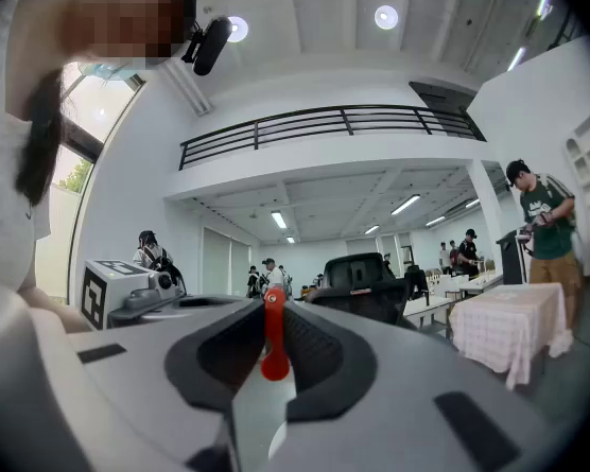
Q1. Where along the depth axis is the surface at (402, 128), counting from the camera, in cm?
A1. 216.3

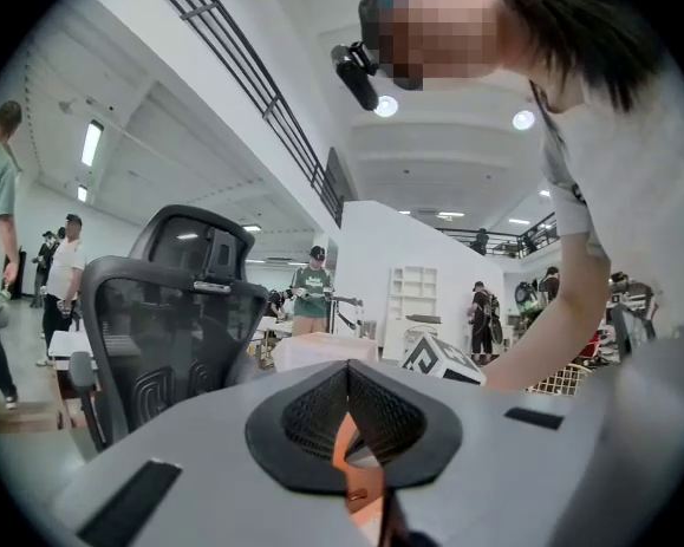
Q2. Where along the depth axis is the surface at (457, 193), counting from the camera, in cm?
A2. 480.6

